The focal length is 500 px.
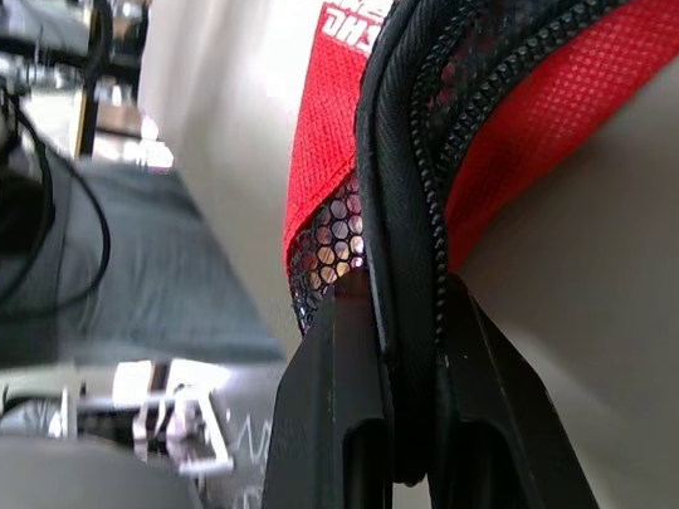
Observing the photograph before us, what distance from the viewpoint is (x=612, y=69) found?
0.079 metres

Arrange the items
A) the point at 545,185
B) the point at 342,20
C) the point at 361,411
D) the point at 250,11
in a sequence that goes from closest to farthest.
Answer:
the point at 361,411 < the point at 545,185 < the point at 342,20 < the point at 250,11

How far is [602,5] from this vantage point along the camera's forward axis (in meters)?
0.069

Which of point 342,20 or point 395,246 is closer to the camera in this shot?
point 395,246

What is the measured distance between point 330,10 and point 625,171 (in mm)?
98

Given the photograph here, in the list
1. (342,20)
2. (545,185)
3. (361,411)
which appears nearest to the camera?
(361,411)

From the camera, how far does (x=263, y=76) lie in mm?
250

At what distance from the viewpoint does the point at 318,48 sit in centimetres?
14.3

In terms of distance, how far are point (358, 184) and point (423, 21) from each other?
0.026 meters

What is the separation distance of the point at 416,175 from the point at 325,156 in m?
0.047

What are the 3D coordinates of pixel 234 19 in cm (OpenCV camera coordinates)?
(-6.2, -14.0, 28.8)

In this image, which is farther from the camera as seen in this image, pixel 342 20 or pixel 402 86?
pixel 342 20

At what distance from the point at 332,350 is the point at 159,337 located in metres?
0.731

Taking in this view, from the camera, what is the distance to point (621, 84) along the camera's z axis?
3.11 inches

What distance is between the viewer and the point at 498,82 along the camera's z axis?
7.6cm

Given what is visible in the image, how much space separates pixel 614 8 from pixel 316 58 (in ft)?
0.291

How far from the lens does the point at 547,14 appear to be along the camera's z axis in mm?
72

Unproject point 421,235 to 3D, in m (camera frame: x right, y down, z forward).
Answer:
(0.011, -0.003, 0.068)

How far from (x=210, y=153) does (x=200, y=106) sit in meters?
0.045

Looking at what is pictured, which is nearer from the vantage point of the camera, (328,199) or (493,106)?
(493,106)

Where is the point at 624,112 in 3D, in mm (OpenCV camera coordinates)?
(48, -24, 82)

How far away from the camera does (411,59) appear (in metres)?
0.072

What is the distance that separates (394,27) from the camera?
0.072m
